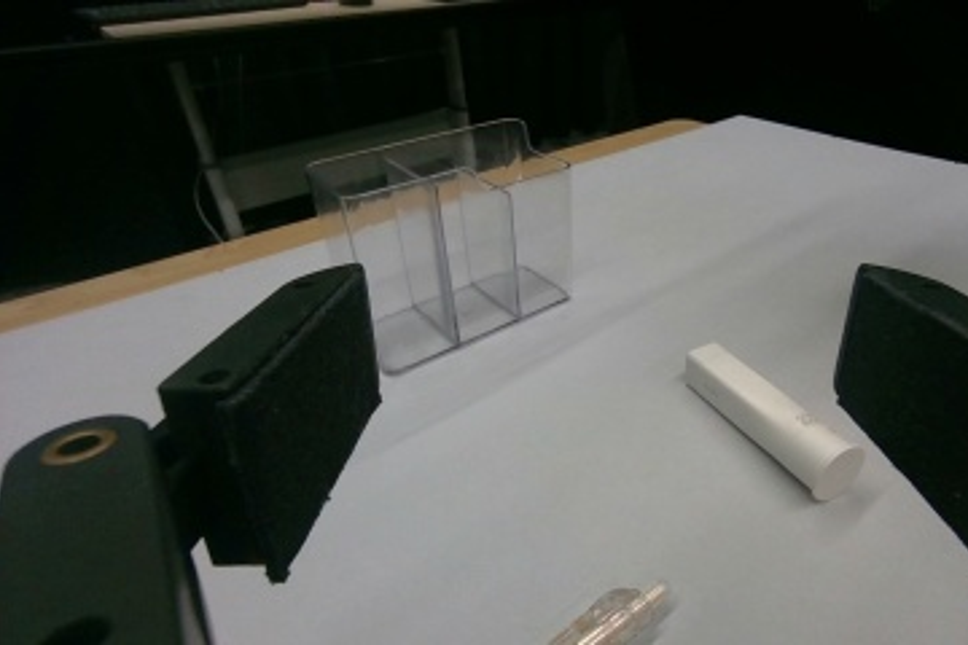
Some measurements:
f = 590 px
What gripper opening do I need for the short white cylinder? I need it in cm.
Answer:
2.5 cm
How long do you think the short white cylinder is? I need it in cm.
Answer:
9.1 cm
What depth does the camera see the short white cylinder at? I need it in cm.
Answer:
24.9 cm
